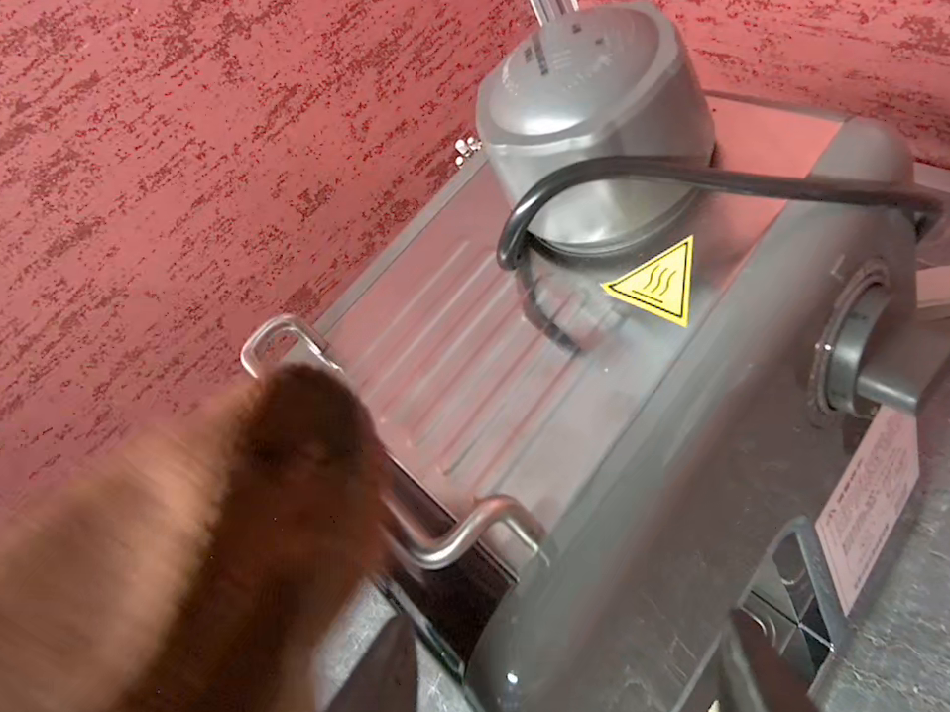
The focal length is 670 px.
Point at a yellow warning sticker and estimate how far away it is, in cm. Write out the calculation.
Pixel: (651, 287)
Edges: (647, 261), (684, 326)
Size in the image = sqrt((684 - 647)**2 + (326 - 261)**2) = 75 px
Real size ~ 2.4 cm
Depth = focal length * real size / size in the image = 670 * 2.4 / 75 = 21.4 cm
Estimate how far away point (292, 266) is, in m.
0.690
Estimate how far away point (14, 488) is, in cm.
59.2
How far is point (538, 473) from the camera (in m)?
0.181
